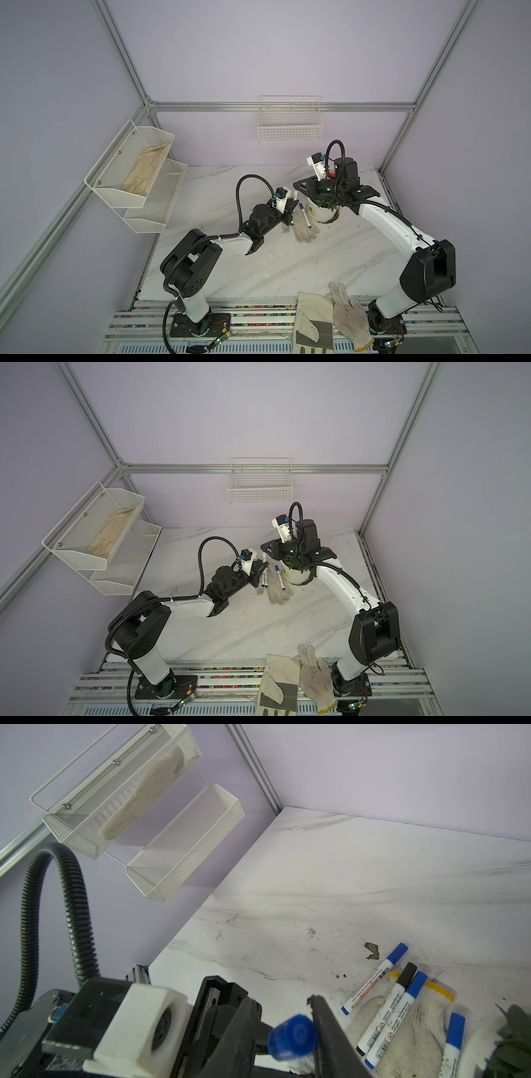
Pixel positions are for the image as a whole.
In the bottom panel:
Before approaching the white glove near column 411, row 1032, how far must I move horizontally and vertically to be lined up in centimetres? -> right: 17.2 cm, then down: 18.4 cm
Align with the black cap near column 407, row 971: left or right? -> right
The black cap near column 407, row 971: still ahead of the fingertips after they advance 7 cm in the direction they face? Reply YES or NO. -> YES
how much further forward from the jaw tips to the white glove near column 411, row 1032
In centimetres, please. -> 9.5 cm
